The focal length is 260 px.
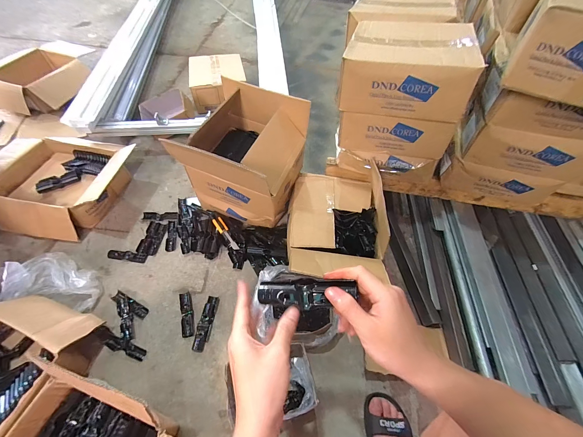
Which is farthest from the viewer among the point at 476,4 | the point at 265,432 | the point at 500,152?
the point at 476,4

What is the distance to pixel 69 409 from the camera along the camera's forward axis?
0.608 m

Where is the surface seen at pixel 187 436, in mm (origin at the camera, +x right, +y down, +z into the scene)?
(-255, 534, 642)

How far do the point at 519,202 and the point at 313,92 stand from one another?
3.656ft

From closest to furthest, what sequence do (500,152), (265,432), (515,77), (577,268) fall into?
(265,432), (515,77), (500,152), (577,268)

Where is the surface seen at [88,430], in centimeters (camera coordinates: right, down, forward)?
(-43.1, 45.0, 55.6)

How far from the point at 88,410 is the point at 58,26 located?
2.424 meters

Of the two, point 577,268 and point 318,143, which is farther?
point 318,143

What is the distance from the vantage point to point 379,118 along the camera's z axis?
0.722 m

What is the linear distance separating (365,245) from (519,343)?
0.493 metres

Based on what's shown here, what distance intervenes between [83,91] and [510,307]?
177.0 centimetres

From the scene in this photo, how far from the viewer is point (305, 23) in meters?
2.026

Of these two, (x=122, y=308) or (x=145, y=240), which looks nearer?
(x=122, y=308)

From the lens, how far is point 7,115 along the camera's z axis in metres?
1.274

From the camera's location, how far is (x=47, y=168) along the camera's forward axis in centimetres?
105.1

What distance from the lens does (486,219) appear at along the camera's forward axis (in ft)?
3.025

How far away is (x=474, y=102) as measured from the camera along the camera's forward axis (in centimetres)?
79.2

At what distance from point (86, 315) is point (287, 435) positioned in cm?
63.1

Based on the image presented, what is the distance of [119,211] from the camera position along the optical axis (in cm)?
100.7

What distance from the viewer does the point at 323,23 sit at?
6.592 ft

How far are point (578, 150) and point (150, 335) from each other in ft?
4.162

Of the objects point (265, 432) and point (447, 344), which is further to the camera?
point (447, 344)

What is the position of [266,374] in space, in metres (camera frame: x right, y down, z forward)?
(-0.026, 0.165, 0.277)
